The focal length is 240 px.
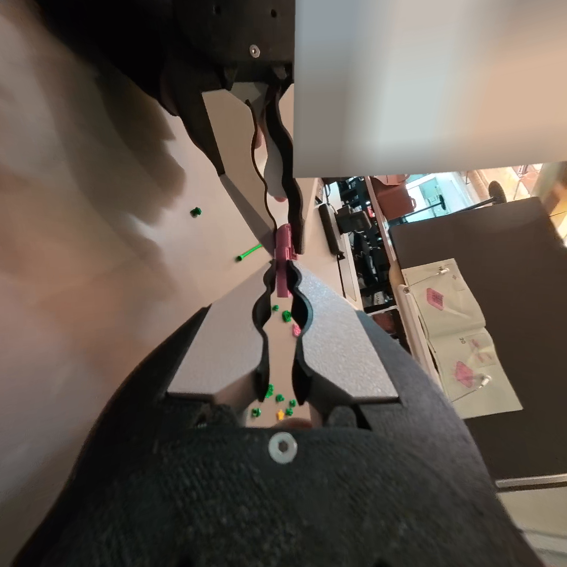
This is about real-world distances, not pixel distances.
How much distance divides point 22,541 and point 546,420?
599 millimetres

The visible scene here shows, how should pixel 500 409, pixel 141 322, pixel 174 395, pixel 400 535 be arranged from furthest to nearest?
pixel 500 409, pixel 141 322, pixel 174 395, pixel 400 535

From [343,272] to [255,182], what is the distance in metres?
0.538

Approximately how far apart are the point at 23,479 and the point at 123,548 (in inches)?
4.48

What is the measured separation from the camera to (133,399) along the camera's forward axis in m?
0.063

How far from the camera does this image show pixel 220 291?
0.232m

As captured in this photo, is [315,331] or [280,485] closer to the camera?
[280,485]

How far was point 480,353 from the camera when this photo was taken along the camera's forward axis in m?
0.409

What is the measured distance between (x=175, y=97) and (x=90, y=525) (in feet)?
0.536

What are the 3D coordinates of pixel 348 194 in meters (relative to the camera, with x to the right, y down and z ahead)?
(0.716, -0.983, 2.627)

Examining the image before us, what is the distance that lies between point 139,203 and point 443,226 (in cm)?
52.4

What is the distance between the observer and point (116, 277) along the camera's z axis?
155 mm

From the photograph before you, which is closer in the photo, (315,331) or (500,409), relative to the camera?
(315,331)

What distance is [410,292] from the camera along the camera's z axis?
43.4 centimetres

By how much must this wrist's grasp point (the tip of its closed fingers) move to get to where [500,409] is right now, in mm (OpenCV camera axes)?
(352, 219, 234)

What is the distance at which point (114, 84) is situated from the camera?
7.71 inches

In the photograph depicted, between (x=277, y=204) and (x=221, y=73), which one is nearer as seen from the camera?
(x=221, y=73)

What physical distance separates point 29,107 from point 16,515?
20.8 cm

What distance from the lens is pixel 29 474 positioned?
10.3cm

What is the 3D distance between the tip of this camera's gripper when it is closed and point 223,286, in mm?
105

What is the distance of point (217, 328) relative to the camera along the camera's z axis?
0.278 ft

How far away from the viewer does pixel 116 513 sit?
41mm

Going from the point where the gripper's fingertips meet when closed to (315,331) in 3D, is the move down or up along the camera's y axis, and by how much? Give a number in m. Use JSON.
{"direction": "down", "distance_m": 0.031}

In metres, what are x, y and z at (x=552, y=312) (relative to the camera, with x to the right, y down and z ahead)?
(0.462, 0.050, 0.408)

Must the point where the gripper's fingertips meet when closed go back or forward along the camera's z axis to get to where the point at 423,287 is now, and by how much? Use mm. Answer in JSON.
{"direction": "forward", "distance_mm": 295}

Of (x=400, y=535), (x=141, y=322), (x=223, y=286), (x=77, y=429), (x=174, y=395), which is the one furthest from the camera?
(x=223, y=286)

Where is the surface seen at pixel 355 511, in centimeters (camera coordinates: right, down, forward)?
(1.3, 4.0, 4.2)
